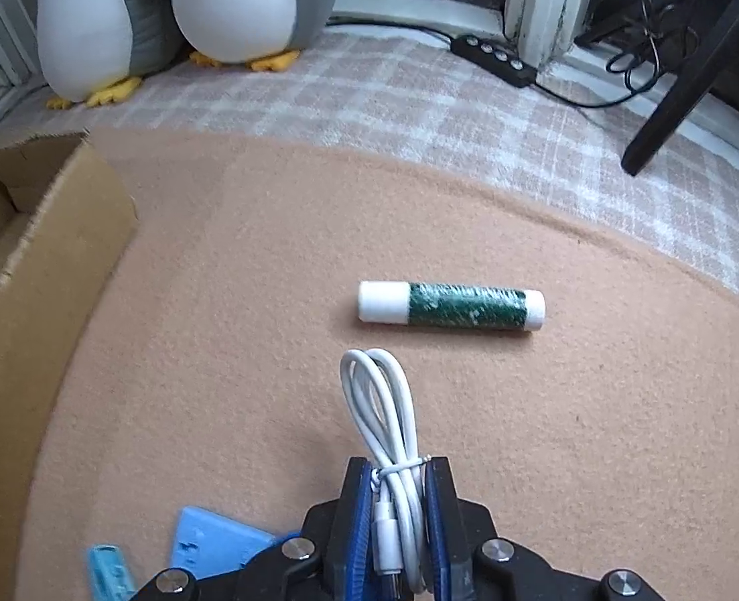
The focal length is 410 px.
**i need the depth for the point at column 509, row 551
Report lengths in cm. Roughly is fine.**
7 centimeters.

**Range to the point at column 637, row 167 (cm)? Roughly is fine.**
20 centimeters.

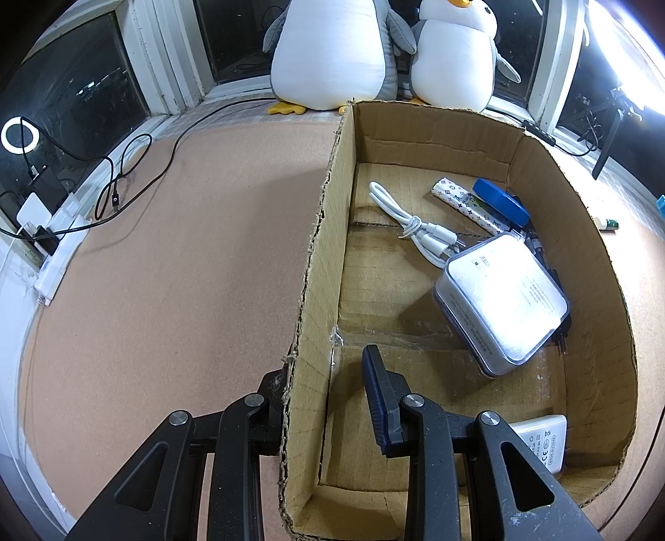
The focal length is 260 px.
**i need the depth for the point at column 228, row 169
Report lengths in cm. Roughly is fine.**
23 centimeters.

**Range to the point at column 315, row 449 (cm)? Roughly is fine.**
9 centimeters.

